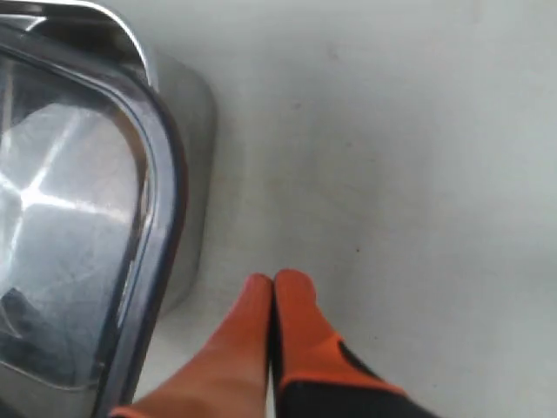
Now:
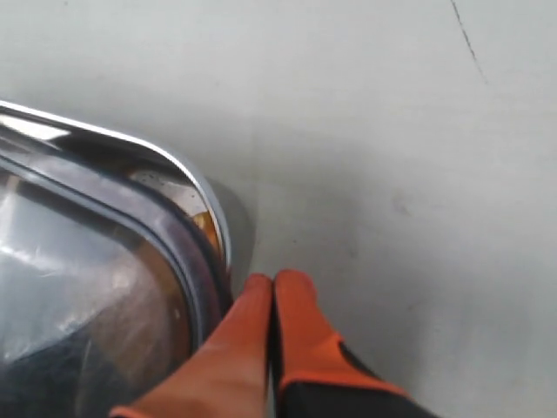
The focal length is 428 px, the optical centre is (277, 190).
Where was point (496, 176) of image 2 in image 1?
[407, 16]
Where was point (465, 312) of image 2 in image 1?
[390, 143]
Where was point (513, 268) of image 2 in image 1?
[428, 96]
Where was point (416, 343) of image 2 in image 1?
[352, 178]
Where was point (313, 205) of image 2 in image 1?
[259, 74]
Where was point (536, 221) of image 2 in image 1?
[444, 50]
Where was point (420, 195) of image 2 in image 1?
[345, 47]
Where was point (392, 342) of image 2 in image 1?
[333, 181]
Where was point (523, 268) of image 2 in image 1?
[436, 95]
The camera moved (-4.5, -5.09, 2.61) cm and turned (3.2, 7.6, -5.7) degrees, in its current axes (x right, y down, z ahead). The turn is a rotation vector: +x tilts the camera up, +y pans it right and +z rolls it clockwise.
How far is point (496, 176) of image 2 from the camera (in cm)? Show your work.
Match in image 1: (407, 16)
Lens distortion: small
Corrected for the turn = (407, 16) rotated by (-3.2, -7.6, 5.7) degrees = (360, 59)
Shift in x = 360 − 496 = -136 px
Pixels from centre = 360 − 277 = 83 px
Depth = (focal length × move right − pixels from centre × move ahead) / shift = (428 × (-4.5) − 83 × 2.61) / (-136) = (-1926 − 216.63) / (-136) = -2142.63 / (-136) = 15.8 cm
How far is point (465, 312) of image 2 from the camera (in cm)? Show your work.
Match in image 1: (390, 143)
Lens distortion: small
Corrected for the turn = (390, 143) rotated by (-3.2, -7.6, 5.7) degrees = (334, 176)
Shift in y = 176 − 312 = -136 px
Pixels from centre = 176 − 190 = -14 px
Depth = (focal length × move down − pixels from centre × move ahead) / shift = (428 × (-5.09) − (-14) × 2.61) / (-136) = (-2178.52 − (-36.54)) / (-136) = -2141.98 / (-136) = 15.7 cm
